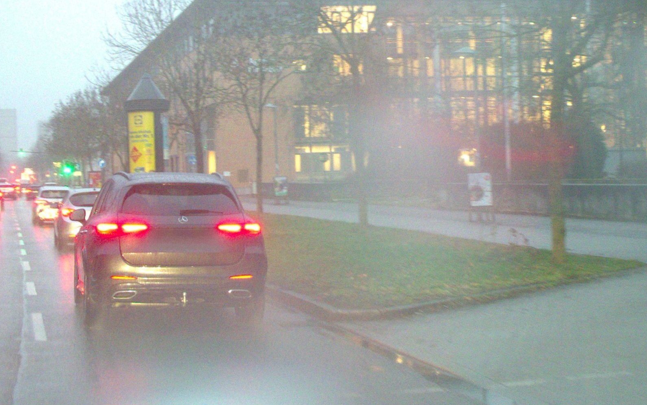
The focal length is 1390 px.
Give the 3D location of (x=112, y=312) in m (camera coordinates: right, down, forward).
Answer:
(-2.02, 1.04, 13.28)

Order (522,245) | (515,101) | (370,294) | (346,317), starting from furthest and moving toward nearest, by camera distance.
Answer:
(515,101), (522,245), (370,294), (346,317)

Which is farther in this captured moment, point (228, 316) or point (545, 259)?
point (545, 259)

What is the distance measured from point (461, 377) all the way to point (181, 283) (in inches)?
141

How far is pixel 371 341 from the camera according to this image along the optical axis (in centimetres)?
1361

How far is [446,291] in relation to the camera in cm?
1699

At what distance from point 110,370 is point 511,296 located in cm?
571

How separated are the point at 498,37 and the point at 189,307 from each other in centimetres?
930

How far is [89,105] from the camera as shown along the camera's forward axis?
523 inches

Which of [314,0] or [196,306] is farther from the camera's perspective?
[314,0]

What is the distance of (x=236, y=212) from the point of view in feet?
44.6

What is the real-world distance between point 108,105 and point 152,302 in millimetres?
1932

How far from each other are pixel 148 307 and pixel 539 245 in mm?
9905

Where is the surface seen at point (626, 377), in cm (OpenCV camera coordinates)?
(228, 131, 1050)

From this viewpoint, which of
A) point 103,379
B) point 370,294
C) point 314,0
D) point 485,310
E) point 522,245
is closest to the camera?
point 103,379

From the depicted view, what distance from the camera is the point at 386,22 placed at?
105 feet

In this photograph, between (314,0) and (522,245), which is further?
(314,0)

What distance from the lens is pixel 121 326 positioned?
13.3m

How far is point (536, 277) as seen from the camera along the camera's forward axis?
60.8 feet

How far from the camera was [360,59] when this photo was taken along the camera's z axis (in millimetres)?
31732

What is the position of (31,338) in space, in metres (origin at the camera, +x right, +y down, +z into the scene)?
(-2.77, 1.29, 13.22)

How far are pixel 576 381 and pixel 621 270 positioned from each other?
10.2 metres

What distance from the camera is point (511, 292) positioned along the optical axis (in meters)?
16.9
